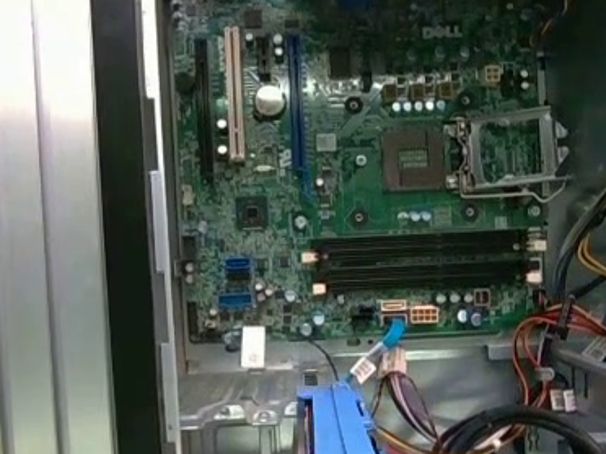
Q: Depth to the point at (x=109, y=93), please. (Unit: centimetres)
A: 28.1 cm
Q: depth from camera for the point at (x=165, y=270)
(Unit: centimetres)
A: 28.3 cm
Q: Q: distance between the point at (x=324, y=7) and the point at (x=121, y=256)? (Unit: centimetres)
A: 24.6 cm
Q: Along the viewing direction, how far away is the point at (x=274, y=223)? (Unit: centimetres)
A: 43.4 cm
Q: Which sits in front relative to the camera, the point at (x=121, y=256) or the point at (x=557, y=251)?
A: the point at (x=121, y=256)
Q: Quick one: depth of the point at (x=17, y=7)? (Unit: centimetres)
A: 46.0 cm
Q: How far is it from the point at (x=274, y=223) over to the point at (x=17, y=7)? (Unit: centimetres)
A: 23.7 cm
